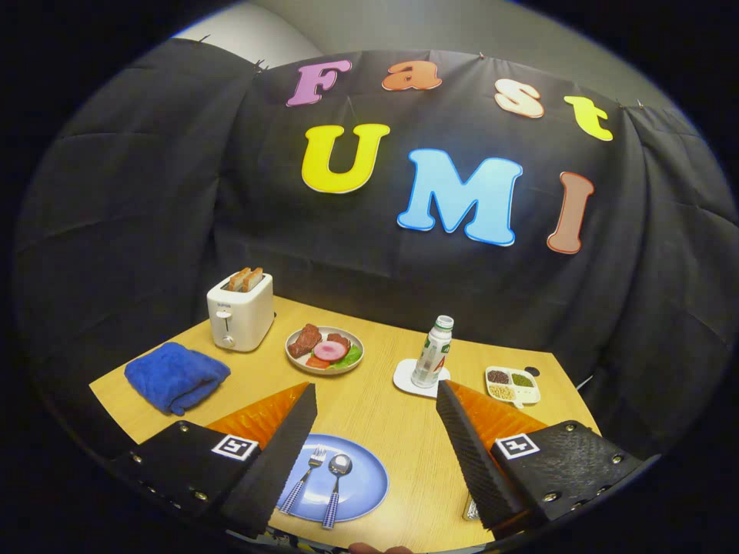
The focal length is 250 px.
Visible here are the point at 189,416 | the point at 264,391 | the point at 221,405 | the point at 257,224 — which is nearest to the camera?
the point at 189,416

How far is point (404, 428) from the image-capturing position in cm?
40.0

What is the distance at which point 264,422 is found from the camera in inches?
3.48

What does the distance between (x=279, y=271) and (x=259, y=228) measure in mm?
214

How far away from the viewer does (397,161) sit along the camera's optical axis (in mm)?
701

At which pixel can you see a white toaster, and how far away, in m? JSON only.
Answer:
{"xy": [240, 312], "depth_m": 0.536}

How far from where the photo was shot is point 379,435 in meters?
0.376

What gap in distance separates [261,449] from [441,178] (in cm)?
77.9

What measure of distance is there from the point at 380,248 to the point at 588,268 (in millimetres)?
705

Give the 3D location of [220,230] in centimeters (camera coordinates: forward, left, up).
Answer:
(100.1, 68.6, 25.1)

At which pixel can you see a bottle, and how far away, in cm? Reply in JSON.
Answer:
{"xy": [433, 352], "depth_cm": 50.2}

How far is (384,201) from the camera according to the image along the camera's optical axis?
29.53 inches

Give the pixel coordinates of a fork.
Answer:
[305,476]

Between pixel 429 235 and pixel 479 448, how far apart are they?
71.9 centimetres

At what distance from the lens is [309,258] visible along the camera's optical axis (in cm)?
88.4

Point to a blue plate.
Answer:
(359, 485)

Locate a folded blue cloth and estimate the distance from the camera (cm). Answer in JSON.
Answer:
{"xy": [176, 375], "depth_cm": 33.2}

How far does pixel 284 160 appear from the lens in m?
0.814

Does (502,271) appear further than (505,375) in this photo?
Yes

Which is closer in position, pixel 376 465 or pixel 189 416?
pixel 376 465

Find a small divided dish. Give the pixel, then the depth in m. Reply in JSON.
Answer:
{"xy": [513, 385], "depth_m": 0.521}

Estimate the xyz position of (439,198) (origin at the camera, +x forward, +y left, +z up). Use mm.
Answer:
(696, -206, 270)

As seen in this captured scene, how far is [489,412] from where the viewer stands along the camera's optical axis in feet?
0.306
